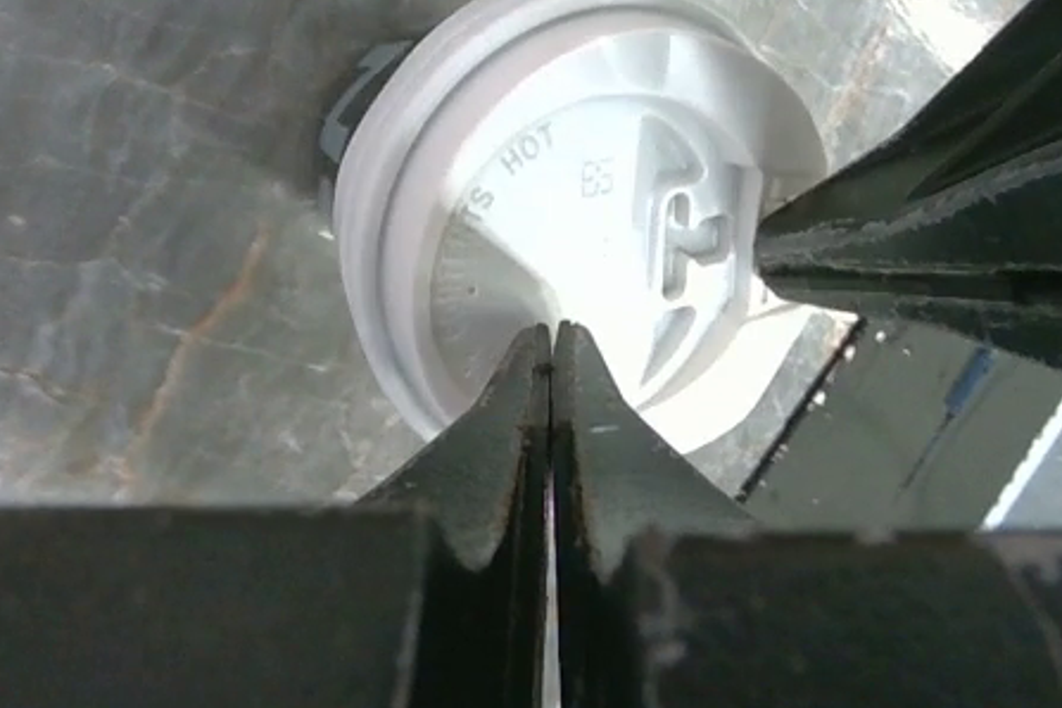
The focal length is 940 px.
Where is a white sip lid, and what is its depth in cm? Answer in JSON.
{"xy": [576, 155], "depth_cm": 14.3}
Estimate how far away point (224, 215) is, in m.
0.222
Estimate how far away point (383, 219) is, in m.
0.138
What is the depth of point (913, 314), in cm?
13.5
